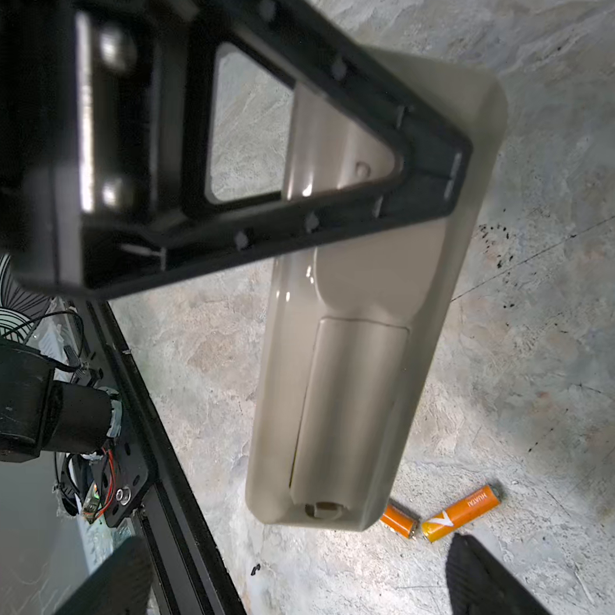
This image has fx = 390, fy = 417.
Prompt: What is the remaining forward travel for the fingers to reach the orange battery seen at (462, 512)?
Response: 8.1 centimetres

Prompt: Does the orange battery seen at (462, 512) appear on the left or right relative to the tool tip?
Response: Right

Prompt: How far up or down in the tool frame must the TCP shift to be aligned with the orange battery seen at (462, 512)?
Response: Down: 8.2 centimetres

